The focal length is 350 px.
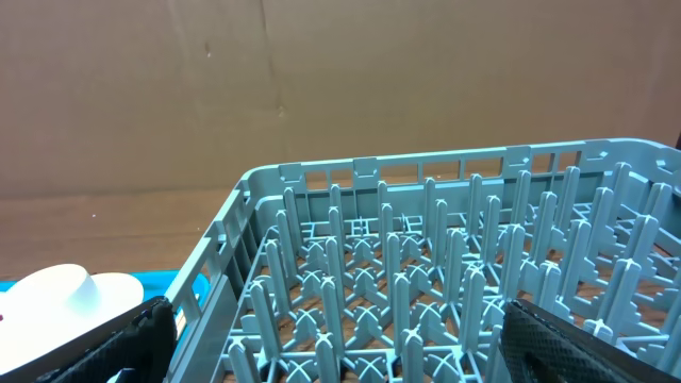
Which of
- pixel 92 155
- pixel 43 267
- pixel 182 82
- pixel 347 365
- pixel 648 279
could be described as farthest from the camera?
pixel 92 155

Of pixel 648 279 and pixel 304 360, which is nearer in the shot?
pixel 304 360

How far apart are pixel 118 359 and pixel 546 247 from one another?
38.3 centimetres

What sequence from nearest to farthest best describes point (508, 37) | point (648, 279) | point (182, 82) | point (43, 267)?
point (648, 279)
point (43, 267)
point (508, 37)
point (182, 82)

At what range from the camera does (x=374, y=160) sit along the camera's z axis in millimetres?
431

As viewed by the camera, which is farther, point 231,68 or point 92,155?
point 92,155

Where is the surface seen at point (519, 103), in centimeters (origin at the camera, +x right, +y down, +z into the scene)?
(30.1, -14.3, 56.6)

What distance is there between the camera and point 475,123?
58.5 centimetres

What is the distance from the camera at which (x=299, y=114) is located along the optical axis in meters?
0.594

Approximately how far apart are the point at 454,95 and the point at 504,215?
23.0 centimetres

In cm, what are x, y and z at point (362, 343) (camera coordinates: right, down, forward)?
(2.1, 13.0, 29.3)

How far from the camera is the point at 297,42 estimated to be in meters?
0.545

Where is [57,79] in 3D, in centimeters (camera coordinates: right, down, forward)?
(-48.5, -19.2, 59.3)

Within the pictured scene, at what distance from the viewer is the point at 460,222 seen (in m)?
0.450

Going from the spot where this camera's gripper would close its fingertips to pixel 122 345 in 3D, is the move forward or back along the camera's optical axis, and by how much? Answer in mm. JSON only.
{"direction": "back", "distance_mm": 22}

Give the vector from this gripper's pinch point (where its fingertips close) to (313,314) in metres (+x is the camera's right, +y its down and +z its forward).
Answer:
(-0.021, 0.075, 0.209)

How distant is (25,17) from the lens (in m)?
0.553

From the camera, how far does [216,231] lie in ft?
1.054

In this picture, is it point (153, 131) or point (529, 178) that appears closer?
point (529, 178)

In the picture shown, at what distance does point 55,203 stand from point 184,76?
0.374 m

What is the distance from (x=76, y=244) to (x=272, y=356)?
42.4cm

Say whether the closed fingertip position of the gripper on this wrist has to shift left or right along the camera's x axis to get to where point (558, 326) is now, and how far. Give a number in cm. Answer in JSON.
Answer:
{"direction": "right", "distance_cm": 4.8}

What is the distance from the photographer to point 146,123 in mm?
618

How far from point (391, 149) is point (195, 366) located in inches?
18.15

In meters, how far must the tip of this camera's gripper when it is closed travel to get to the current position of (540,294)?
0.216

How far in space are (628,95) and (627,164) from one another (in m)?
0.236

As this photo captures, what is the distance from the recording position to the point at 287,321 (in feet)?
1.087
